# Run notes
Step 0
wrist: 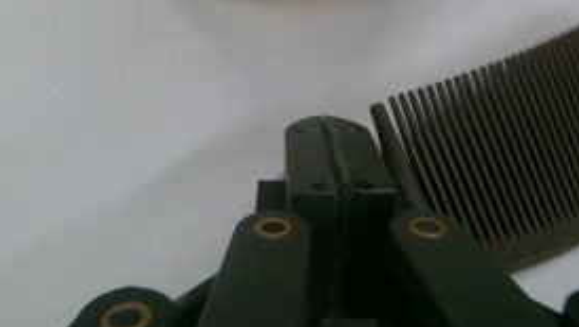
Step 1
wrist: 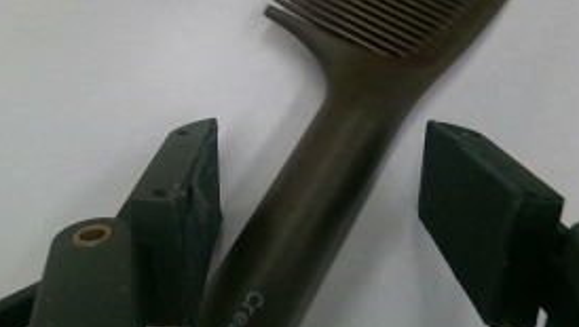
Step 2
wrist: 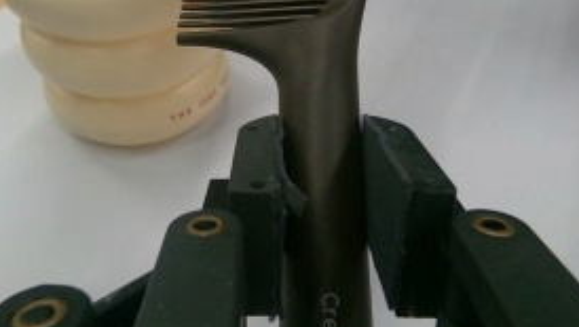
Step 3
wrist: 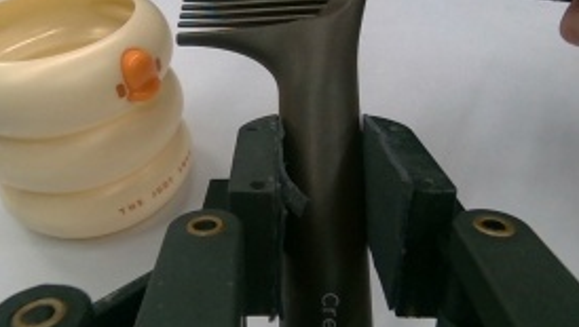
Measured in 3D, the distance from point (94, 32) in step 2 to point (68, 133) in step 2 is 8 cm.
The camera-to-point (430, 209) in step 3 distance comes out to 8 cm.
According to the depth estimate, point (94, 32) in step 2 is 19 cm from the camera.
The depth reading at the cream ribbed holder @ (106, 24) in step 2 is 19 cm.
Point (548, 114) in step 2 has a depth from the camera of 28 cm.
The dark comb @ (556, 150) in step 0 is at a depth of 11 cm.
